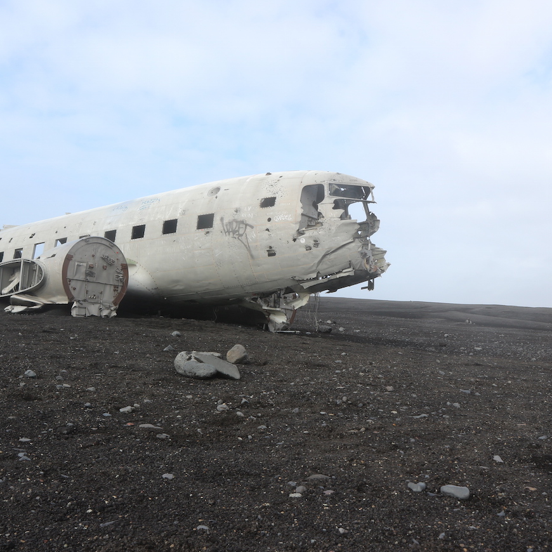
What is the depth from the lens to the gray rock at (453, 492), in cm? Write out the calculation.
Edge pixels: (440, 489), (470, 494)
True size parallel to the image plane ≈ 24.0 cm
Size in pixels = sqrt((470 - 440)^2 + (494 - 489)^2) = 30 px
Focal length ≈ 500 px
Depth = focal length * true size / size in pixels = 500 * 24.0 / 30 = 400.0 cm
